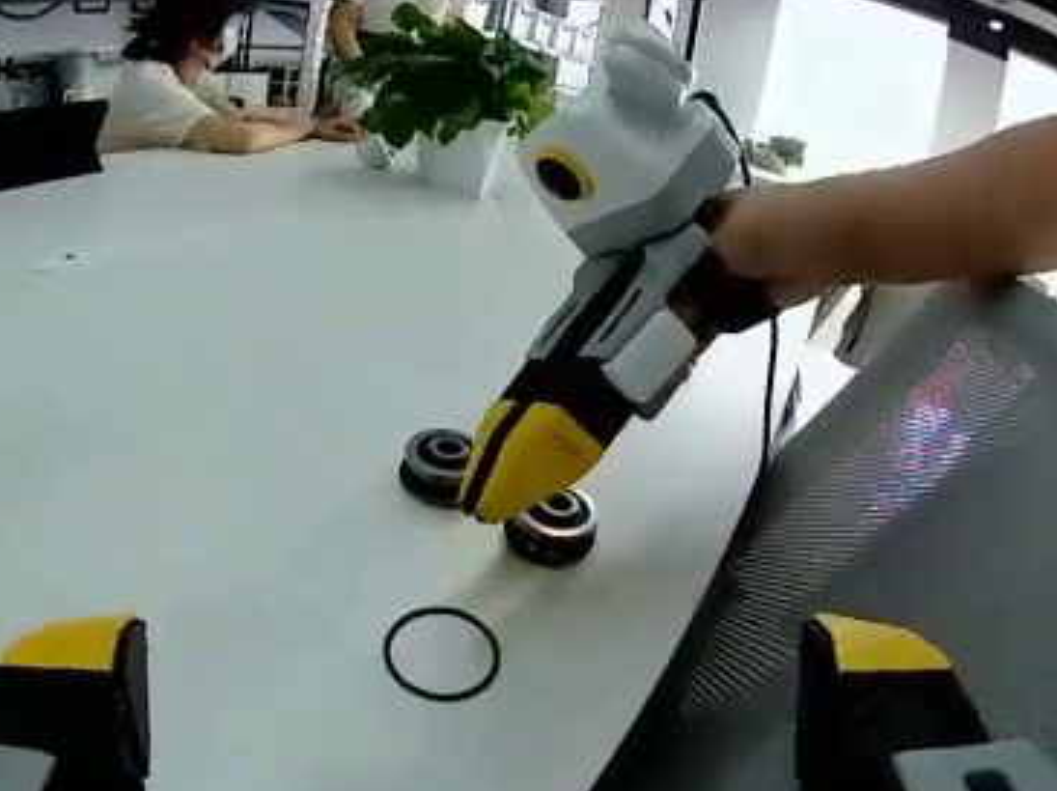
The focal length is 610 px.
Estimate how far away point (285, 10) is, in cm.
273.4
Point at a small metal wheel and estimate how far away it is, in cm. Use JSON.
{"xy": [554, 534], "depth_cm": 25.9}
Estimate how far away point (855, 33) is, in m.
4.550
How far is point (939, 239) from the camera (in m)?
0.244
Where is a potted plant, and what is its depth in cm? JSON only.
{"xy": [453, 85], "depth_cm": 88.9}
